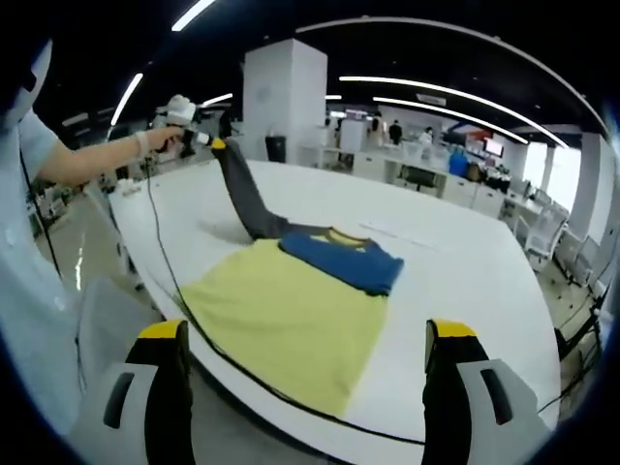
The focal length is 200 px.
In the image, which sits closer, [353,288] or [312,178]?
[353,288]

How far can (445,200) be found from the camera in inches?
77.82

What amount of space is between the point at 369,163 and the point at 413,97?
15.087ft

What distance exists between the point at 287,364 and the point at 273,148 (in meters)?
2.76

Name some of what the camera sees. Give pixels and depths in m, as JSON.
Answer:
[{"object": "garment", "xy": [291, 315], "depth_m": 0.336}]

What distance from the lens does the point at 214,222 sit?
2.067 ft

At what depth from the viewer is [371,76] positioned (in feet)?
12.35

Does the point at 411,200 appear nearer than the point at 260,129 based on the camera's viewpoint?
Yes

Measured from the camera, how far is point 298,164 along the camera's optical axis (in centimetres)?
306.9

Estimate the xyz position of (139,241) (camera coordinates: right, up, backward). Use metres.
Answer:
(-0.540, -0.029, -0.504)

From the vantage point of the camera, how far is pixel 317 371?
0.24 meters

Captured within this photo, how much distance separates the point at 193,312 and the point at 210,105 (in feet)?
20.63

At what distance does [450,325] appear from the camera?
0.283ft

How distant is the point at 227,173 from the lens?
504 millimetres

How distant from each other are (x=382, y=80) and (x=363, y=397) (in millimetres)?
5630

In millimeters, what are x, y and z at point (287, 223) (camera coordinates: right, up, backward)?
(-59, 28, -615)

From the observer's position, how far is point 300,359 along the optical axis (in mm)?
261

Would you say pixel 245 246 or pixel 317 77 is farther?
pixel 317 77
